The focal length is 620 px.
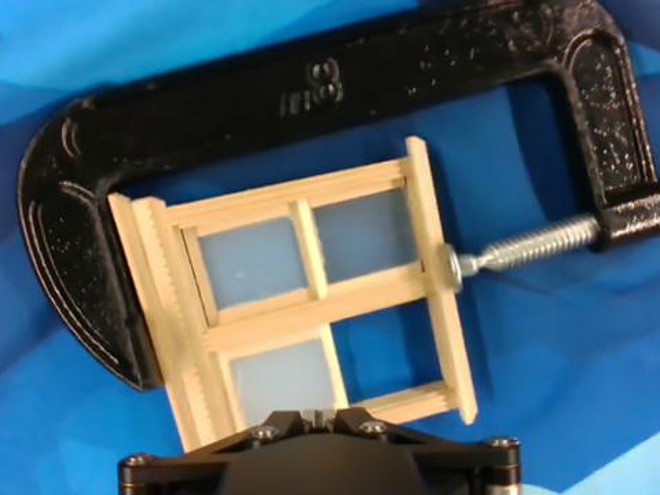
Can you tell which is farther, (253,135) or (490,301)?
(490,301)

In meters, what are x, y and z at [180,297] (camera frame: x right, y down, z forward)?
(-0.071, 0.024, 0.293)

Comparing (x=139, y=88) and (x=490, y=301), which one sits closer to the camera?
(x=139, y=88)

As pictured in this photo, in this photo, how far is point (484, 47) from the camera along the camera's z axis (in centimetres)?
29.9

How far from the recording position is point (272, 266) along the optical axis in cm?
31.2

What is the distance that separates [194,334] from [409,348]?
0.369ft

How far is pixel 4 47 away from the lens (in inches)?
11.20

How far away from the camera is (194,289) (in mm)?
305

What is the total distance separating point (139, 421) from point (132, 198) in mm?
115

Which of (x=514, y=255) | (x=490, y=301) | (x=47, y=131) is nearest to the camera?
(x=47, y=131)

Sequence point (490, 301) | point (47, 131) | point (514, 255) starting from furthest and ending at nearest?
point (490, 301) → point (514, 255) → point (47, 131)

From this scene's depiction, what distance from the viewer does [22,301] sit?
30.3cm

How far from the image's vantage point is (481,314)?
1.081 feet

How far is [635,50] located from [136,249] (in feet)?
0.863

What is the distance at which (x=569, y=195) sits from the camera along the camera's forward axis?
0.322 metres

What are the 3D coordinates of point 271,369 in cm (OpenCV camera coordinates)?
(-3.0, 6.3, 32.0)

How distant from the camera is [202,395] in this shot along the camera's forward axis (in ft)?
0.992

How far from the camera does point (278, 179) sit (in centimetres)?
30.7

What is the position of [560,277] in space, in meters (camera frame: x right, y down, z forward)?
(0.122, 0.016, 0.331)

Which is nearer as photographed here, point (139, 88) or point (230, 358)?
point (139, 88)

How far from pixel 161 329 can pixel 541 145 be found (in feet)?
0.684

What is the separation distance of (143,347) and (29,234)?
2.88 inches

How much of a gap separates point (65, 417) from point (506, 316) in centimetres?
23.5
